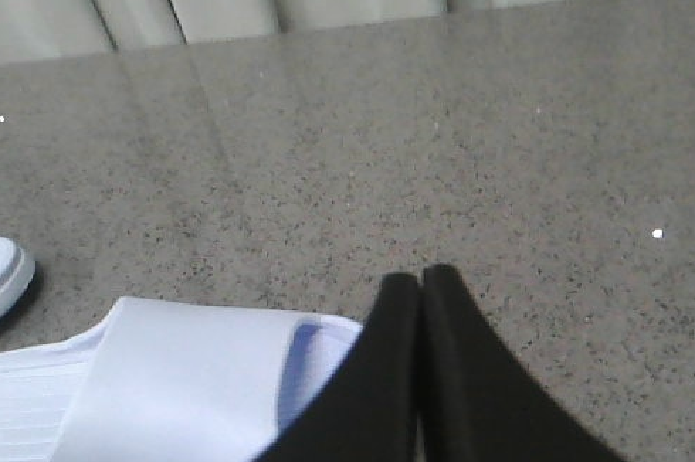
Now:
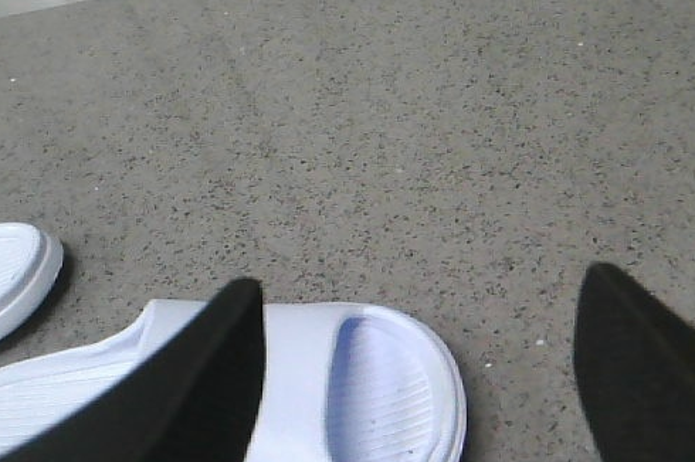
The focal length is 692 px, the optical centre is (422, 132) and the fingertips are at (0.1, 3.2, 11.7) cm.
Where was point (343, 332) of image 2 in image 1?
[299, 337]
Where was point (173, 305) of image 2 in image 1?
[141, 303]
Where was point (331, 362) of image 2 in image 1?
[285, 359]
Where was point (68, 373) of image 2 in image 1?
[31, 369]
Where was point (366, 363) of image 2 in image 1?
[320, 365]
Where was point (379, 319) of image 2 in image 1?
[335, 327]
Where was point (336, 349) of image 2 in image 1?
[291, 350]
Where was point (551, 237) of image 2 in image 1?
[499, 268]
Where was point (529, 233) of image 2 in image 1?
[480, 264]
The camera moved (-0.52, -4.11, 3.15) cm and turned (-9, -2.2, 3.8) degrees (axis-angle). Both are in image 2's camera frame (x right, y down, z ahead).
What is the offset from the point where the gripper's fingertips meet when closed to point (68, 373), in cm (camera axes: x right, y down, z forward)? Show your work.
In image 1: (31, 369)
Lens distortion: small
With the camera's turn undone = (31, 369) rotated by (9, 2.2, -3.8) degrees = (93, 272)
Parallax in y = 272 − 373 = -101 px
Pixels from centre = 272 − 132 = 140 px
Depth = (focal length × move down − pixels from centre × move ahead) / parallax = (692 × (-4.11) − 140 × 3.15) / (-101) = (-2844.12 − 441) / (-101) = -3285.12 / (-101) = 32.5 cm
Right of the camera ≈ -16.4 cm
Down from the camera ≈ 11.2 cm
From the fingertips = (right, down, depth) − fingertips = (-16.4, 11.2, 32.5) − (0.1, 3.2, 11.7) = (-16.5, 8.0, 20.8) cm
Between the fingers? no
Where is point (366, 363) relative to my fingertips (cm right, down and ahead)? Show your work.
In image 1: (320, 365)
Lens distortion: small
With the camera's turn undone = (320, 365) rotated by (9, 2.2, -3.8) degrees = (362, 253)
Parallax in y = 253 − 363 = -110 px
Pixels from centre = 253 − 132 = 121 px
Depth = (focal length × move down − pixels from centre × move ahead) / parallax = (692 × (-4.11) − 121 × 3.15) / (-110) = (-2844.12 − 381.15) / (-110) = -3225.27 / (-110) = 29.3 cm
Right of the camera = (x − centre x) × depth / focal length = (366 − 422) × 29.3 / 692 = -2.4 cm
Down from the camera = (y − centre y) × depth / focal length = (363 − 132) × 29.3 / 692 = 9.8 cm
From the fingertips = (right, down, depth) − fingertips = (-2.4, 9.8, 29.3) − (0.1, 3.2, 11.7) = (-2.5, 6.6, 17.6) cm
Between the fingers? no
